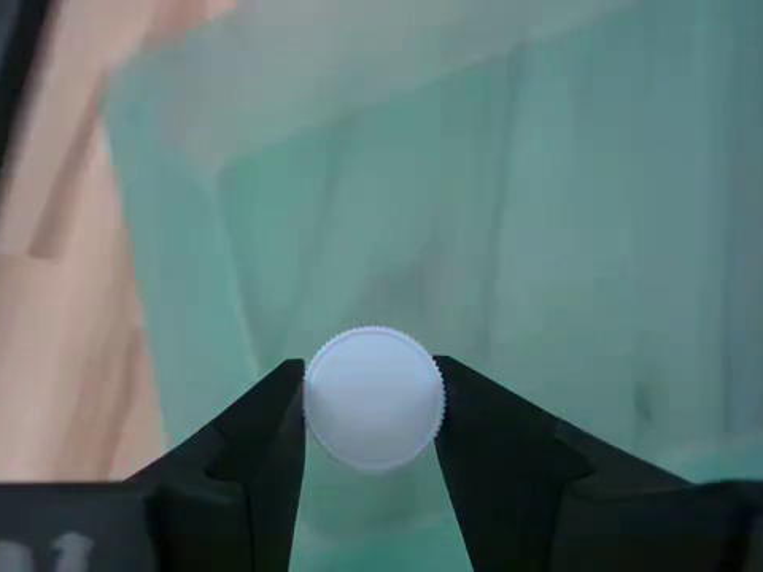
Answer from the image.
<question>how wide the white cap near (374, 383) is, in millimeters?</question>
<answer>Roughly 27 mm.</answer>
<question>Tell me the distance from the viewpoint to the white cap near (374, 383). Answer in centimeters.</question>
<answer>Roughly 9.9 cm.</answer>
